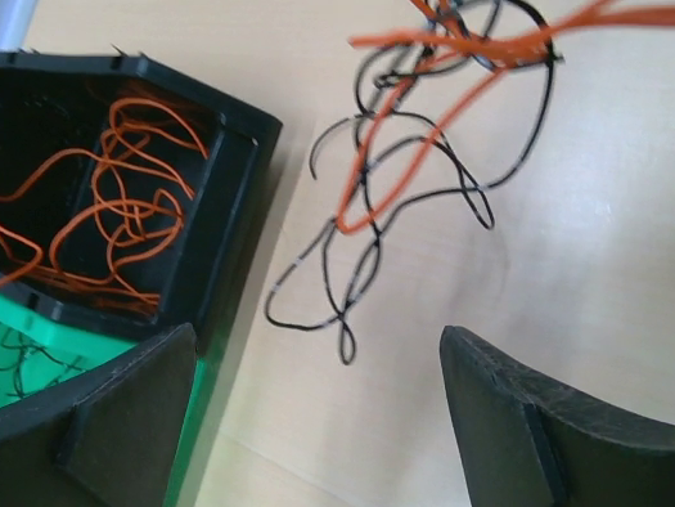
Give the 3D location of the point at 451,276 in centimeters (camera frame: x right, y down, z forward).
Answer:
(4.9, 1.0, 21.4)

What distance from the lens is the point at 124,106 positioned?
0.896ft

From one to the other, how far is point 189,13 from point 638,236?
29.6 centimetres

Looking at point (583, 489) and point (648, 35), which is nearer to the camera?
point (583, 489)

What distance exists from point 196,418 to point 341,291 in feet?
0.339

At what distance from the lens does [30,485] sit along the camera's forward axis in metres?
0.068

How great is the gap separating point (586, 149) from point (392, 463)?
0.493 ft

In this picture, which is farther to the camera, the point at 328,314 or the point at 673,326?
the point at 328,314

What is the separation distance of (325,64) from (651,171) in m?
0.164

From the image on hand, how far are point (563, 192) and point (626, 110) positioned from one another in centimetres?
3.9

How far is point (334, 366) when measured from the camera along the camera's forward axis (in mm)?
230

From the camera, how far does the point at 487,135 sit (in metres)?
0.221

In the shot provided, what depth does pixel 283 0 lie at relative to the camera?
296 millimetres

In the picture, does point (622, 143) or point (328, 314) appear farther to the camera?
point (328, 314)

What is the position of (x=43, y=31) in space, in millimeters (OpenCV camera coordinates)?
(-240, -180, 415)

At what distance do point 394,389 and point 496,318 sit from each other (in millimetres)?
53

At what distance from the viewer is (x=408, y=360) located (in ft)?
0.705

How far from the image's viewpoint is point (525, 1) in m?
0.225

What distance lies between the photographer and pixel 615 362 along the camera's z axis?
0.589ft

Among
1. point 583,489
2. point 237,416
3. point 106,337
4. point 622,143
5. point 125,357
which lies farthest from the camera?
point 237,416

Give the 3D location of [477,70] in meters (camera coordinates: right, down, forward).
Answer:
(0.063, -0.082, 0.230)

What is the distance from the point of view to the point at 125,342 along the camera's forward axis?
0.722 ft

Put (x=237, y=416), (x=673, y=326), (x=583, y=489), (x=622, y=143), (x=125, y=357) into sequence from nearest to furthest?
(x=583, y=489) → (x=125, y=357) → (x=673, y=326) → (x=622, y=143) → (x=237, y=416)
